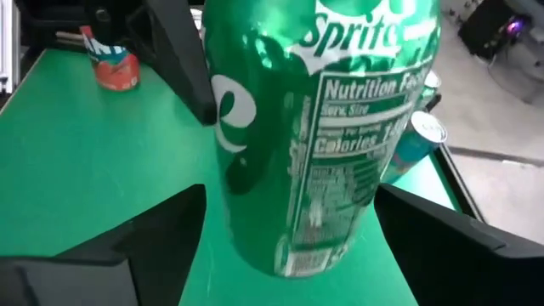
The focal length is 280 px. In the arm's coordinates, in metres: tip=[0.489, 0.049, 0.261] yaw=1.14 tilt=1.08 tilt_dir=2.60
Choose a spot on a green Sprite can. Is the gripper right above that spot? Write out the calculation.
Green Sprite can: pixel (320, 63)
Where the gripper would land: below the image
Gap right in the image ≈ -0.013 m
Gap up in the image ≈ -0.005 m, after correcting for the viewing angle (in raw pixels, the point is above the landing spot)
Image right, in the arm's axes = (cos(yaw), sin(yaw)) = (cos(1.14), sin(1.14)) = (0.418, 0.909)
Image up, in the arm's axes = (-sin(yaw), cos(yaw)) = (-0.909, 0.418)
Move = gap right × image right + gap up × image up = -0.013 × (0.418, 0.909) + (-0.005) × (-0.909, 0.418) = (-0.001, -0.014) m
Goal = tip + move = (0.489, 0.049) + (-0.001, -0.014) = (0.488, 0.035) m
Distance to move = √((-0.001)² + (-0.014)²) = 0.014 m
Lined up (within 0.02 m)? 0.014 < 0.02, so yes
